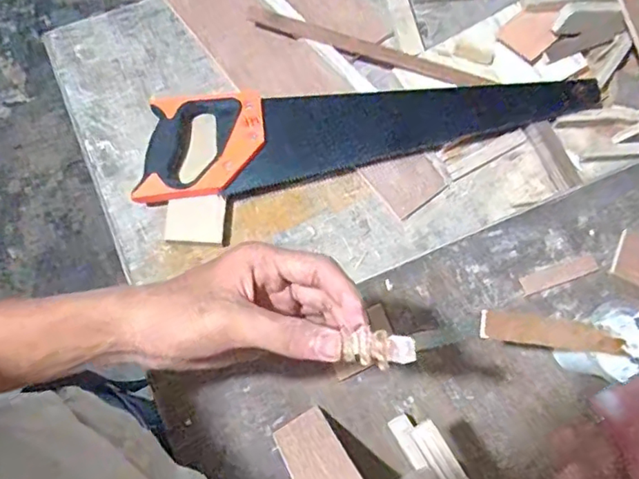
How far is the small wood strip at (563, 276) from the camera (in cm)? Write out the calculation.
Edge pixels: (521, 287), (595, 259)
True size ~ 7.9 cm
Size in the image = sqrt((595 - 521)**2 + (287 - 259)**2) = 79 px
Focal length ~ 550 px
Distance = focal length * true size / size in the image = 550 * 7.9 / 79 = 55.0 cm
